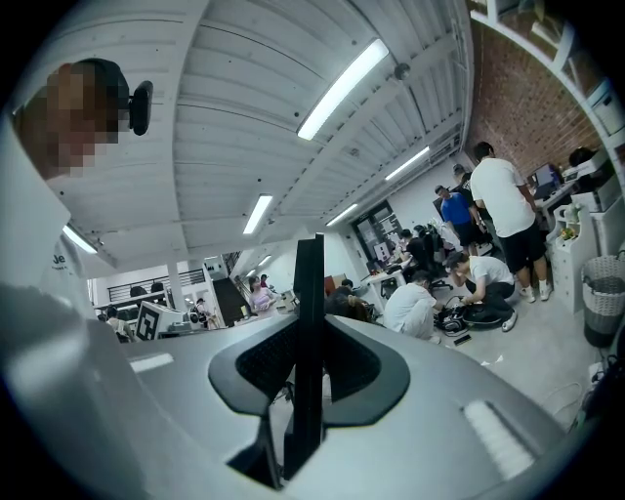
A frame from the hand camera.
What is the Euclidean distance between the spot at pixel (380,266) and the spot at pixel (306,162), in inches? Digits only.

85.7

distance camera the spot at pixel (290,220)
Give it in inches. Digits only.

165.0

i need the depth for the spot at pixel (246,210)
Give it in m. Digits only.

2.913

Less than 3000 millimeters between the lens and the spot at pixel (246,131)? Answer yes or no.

Yes

